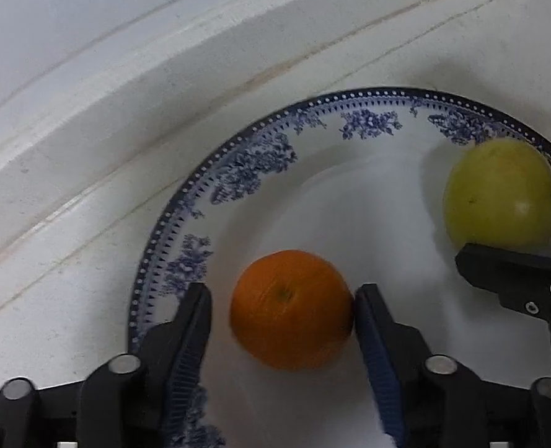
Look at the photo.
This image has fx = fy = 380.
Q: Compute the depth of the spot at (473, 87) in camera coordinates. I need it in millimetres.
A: 194
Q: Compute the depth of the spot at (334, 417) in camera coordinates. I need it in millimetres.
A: 118
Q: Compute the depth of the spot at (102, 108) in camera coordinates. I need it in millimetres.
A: 154
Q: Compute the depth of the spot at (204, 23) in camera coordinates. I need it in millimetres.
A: 163
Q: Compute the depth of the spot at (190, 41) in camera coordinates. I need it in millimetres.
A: 161
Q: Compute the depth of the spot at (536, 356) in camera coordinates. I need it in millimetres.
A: 118
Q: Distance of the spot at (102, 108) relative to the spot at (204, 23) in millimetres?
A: 64
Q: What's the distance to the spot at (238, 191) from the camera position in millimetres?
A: 158
